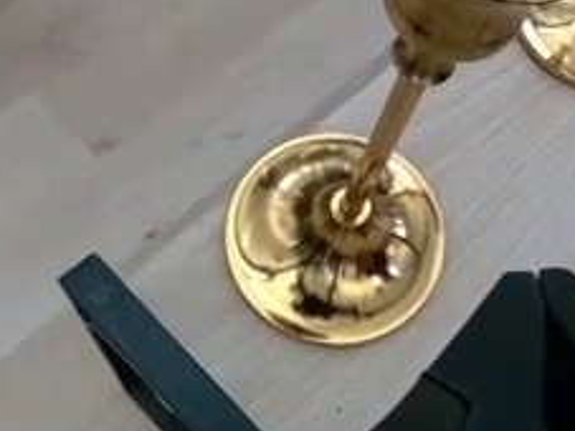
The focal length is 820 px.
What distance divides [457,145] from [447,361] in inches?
8.08

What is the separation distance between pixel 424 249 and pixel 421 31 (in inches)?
5.36

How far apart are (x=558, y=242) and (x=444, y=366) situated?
205 millimetres

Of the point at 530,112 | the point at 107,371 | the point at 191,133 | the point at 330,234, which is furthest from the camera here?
the point at 191,133

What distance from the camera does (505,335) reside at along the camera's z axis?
8.2cm

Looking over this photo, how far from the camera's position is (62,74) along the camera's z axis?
17.01 inches

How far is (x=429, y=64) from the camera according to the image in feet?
0.458

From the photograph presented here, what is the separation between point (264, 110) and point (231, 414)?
0.245 meters

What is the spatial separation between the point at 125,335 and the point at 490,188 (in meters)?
0.125

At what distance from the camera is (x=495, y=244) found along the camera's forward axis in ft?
0.868

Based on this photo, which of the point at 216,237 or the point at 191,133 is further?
the point at 191,133

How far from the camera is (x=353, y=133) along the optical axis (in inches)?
10.72

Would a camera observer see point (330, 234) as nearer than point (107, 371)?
Yes

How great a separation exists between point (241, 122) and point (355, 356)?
20.7cm

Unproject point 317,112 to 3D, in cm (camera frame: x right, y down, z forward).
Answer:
(1.7, -5.4, 43.7)

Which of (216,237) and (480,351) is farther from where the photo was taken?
(216,237)

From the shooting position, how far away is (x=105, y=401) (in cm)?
38.5

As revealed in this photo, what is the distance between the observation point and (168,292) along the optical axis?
253 mm

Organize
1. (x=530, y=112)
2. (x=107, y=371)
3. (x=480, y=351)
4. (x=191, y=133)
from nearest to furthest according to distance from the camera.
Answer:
1. (x=480, y=351)
2. (x=530, y=112)
3. (x=107, y=371)
4. (x=191, y=133)

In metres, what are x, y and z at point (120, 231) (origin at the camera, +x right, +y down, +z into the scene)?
(-0.076, 0.007, 0.409)

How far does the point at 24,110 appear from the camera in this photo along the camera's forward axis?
42.5 centimetres

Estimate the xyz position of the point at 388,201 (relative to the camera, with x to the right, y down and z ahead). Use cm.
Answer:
(3.2, -0.4, 25.4)

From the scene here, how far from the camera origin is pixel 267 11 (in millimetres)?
454
